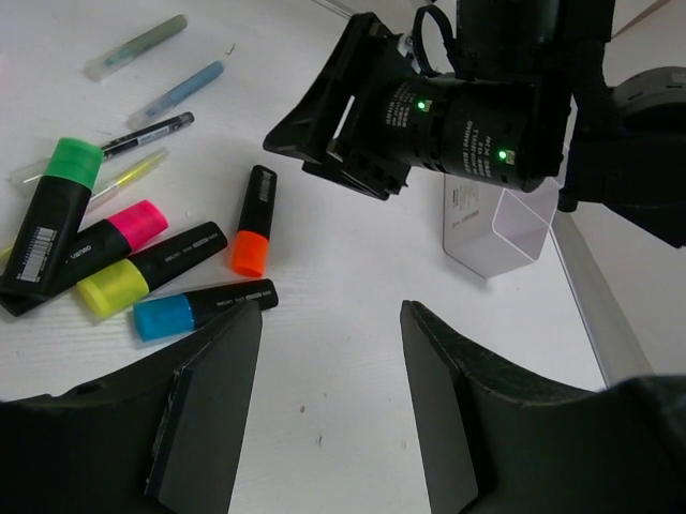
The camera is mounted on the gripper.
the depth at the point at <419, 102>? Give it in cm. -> 24.7
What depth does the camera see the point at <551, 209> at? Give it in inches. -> 20.5
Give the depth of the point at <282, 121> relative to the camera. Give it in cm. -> 32.0
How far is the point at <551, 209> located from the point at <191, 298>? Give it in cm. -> 44.3
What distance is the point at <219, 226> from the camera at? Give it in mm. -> 335
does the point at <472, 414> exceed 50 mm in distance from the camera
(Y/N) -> Y
